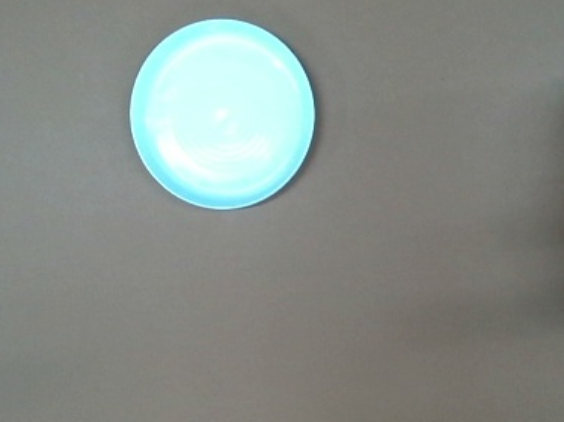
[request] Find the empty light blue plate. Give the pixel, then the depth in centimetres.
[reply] 225,115, 59 centimeters
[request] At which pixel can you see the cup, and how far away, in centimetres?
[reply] Not in this picture
